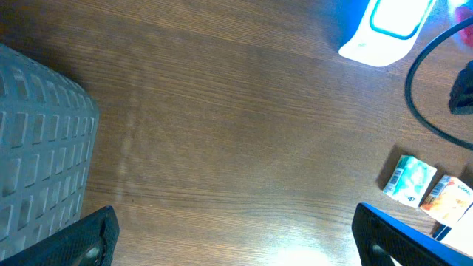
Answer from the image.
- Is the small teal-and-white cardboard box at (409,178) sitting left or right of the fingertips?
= right
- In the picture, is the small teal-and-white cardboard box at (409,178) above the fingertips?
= yes
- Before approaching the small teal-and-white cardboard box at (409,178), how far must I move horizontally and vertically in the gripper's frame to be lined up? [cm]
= right 28.7 and down 17.0
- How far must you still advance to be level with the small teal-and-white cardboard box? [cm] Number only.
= 25.4
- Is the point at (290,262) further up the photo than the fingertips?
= no
